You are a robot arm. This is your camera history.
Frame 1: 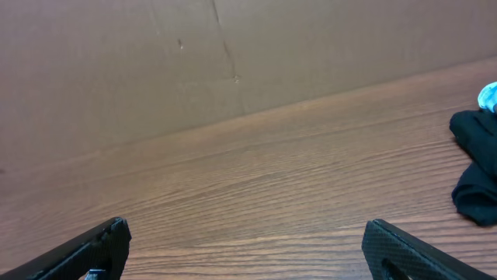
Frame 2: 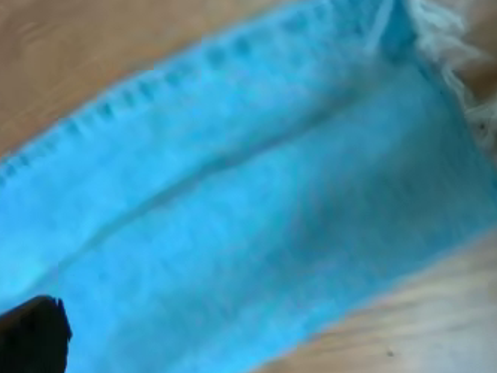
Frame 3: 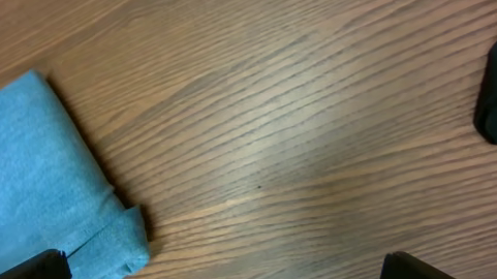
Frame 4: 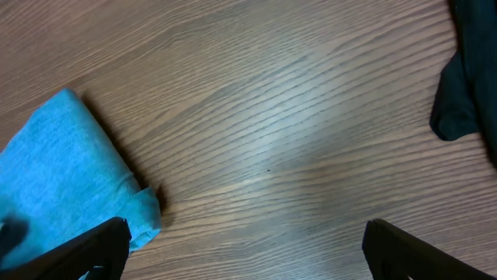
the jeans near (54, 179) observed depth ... 32.6 cm.
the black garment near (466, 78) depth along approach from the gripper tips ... 18.5 cm.
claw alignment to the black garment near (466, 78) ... Right 22.1 cm and up 2.2 cm.
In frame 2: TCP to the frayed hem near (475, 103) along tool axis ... 12.6 cm.
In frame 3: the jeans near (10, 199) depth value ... 31.7 cm.
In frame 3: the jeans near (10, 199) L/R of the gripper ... Left.
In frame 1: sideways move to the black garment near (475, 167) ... Right 25.5 cm.
